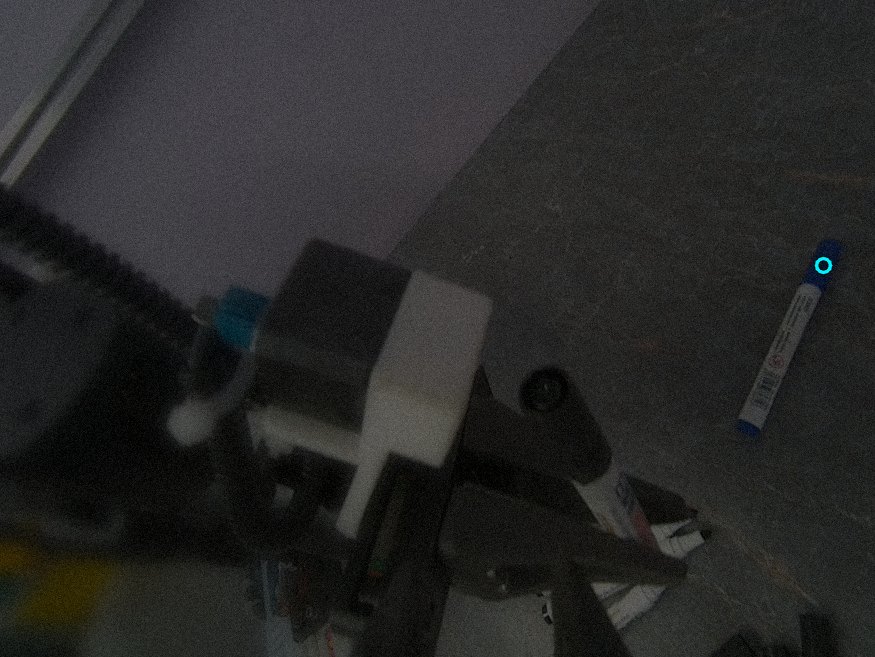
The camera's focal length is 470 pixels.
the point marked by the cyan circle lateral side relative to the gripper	right
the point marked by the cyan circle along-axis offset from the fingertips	0.23 m
